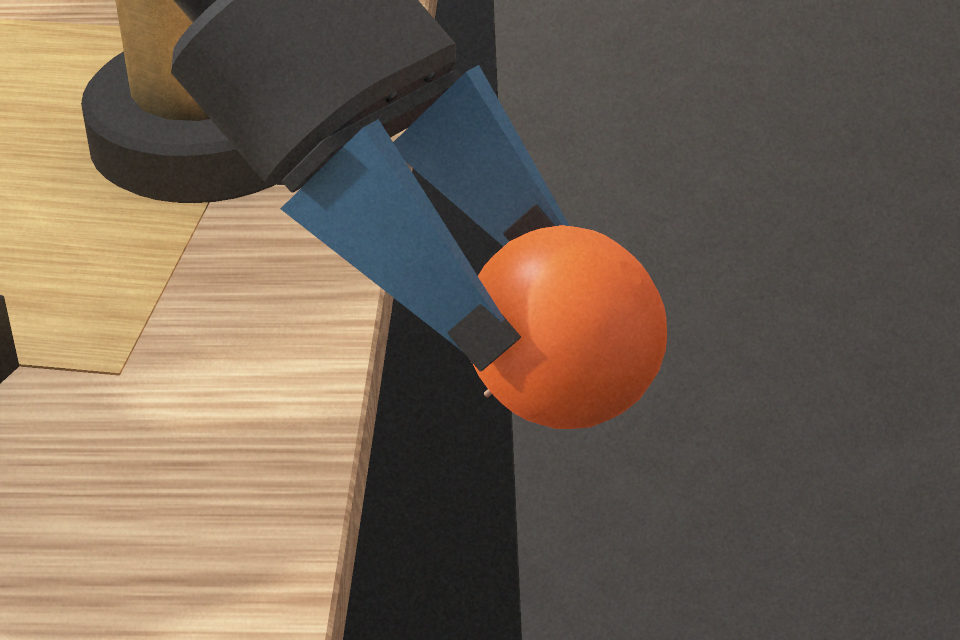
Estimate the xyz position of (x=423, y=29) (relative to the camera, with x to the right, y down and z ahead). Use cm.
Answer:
(-2.1, -11.0, 81.2)

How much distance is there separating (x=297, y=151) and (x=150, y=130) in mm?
339

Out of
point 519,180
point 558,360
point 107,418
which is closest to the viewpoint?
point 558,360

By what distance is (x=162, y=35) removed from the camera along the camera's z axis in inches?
41.42

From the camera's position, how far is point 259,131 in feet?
2.477

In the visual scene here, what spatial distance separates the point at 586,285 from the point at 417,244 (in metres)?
0.062

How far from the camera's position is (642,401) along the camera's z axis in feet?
7.836

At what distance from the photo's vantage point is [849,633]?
2.090m

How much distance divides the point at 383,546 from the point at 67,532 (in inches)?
44.31

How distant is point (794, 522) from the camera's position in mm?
2220

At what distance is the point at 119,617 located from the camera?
85.0 centimetres

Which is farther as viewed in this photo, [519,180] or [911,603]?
[911,603]

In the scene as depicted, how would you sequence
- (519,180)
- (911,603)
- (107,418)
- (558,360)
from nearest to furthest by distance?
(558,360) < (519,180) < (107,418) < (911,603)

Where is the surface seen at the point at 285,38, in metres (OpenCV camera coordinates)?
(-0.068, -0.099, 0.750)

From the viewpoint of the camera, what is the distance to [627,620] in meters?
2.117

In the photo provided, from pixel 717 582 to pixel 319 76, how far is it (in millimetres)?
1477

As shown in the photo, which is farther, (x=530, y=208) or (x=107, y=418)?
(x=107, y=418)

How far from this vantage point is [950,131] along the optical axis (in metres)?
2.805

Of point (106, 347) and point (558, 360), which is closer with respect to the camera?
point (558, 360)

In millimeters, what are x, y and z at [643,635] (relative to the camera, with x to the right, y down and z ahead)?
(160, 309, 2100)

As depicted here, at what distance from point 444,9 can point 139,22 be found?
0.628 meters

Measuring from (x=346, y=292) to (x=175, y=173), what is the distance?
11.8 centimetres

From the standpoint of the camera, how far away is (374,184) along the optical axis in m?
0.754
